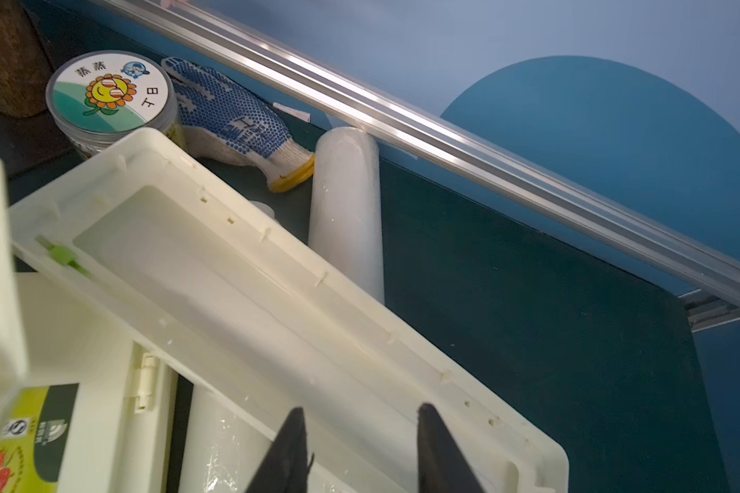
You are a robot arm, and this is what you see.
Where does the small jar sit laterally compared with the fingertips?
Answer:
left: 187 millimetres
how far do I still have to push forward to be even with the lid @ (149,238)
Answer:
122 millimetres
In this wrist-cam shot, is the lid @ (149,238) right of the fingers? (yes/no)
Answer:
no
How much more must the gripper move forward for its fingers to be level with the small jar?
Answer:
218 millimetres
